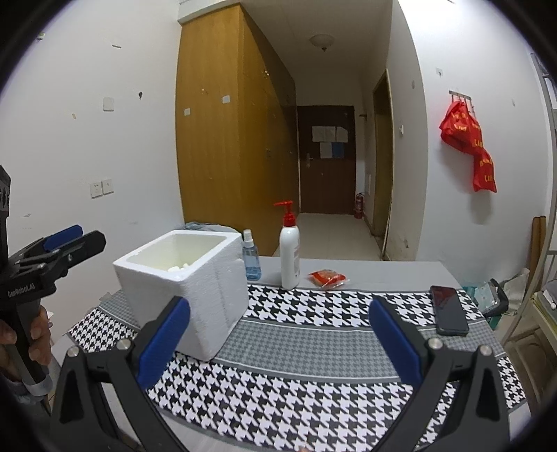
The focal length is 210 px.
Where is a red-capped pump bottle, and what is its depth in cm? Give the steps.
Position in the image: (289, 253)
Edges: (279, 246), (300, 244)
Size in the image = √((300 − 279)² + (246 − 244)²) = 21 px
Actual size ≈ 4.6 cm
Distance from the camera = focal length × actual size / size in the image = 210 × 4.6 / 21 = 46.0 cm
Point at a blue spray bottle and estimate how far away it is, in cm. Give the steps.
Position in the image: (251, 257)
Edges: (247, 229), (254, 281)
Size in the image = √((254 − 247)² + (281 − 229)²) = 52 px
Actual size ≈ 13.5 cm
Distance from the camera = focal length × actual size / size in the image = 210 × 13.5 / 52 = 54.5 cm
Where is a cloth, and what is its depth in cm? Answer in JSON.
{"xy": [313, 347], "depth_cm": 31.8}
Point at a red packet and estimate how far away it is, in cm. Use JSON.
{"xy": [327, 278], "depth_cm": 48.3}
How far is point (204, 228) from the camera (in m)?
1.619
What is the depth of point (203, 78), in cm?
125.6
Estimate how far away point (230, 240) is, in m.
0.356
